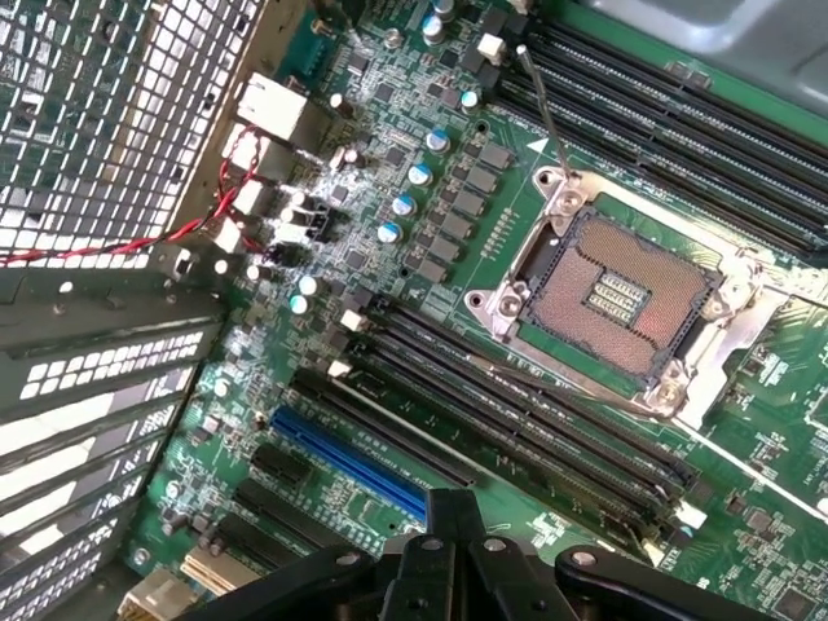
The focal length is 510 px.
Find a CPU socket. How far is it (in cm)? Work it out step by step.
Pixel: (663, 320)
Opposite edges: (526, 241), (728, 356)
Size in the image = √((728 − 526)² + (356 − 241)²) = 232 px
True size ≈ 8.6 cm
Distance from the camera = focal length × true size / size in the image = 510 × 8.6 / 232 = 18.9 cm
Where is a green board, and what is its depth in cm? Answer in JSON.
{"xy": [769, 423], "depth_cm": 19.5}
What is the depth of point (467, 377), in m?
0.21
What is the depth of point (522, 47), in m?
0.18
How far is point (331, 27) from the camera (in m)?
0.21
